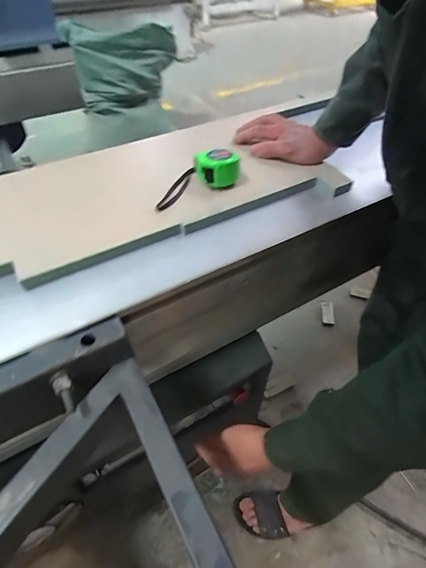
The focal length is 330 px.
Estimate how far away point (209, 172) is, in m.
0.487
